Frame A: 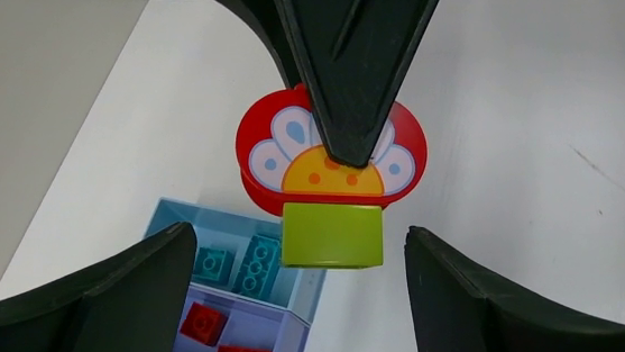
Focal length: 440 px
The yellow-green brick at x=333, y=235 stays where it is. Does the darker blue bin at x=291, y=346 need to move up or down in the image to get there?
up
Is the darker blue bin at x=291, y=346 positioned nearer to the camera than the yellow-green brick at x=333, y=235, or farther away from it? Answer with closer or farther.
farther
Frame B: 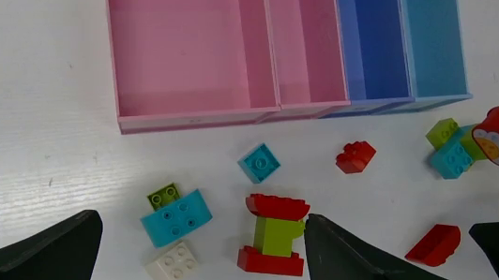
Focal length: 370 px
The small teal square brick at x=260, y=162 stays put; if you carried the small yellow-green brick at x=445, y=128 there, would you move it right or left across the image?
left
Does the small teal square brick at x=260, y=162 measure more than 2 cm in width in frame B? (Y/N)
Y
